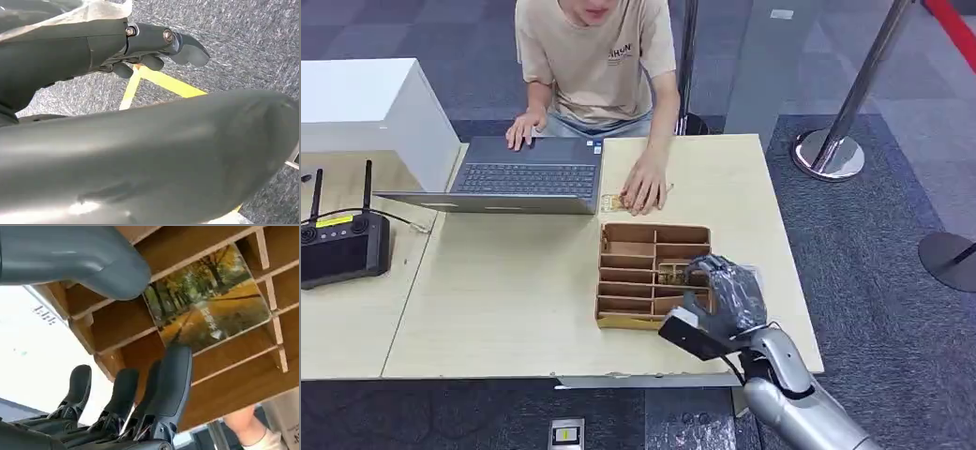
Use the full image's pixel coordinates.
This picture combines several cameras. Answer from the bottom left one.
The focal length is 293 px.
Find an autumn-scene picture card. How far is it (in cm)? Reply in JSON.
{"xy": [208, 298], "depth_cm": 15.5}
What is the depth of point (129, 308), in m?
0.178
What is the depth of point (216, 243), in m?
0.138
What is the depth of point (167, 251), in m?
0.147
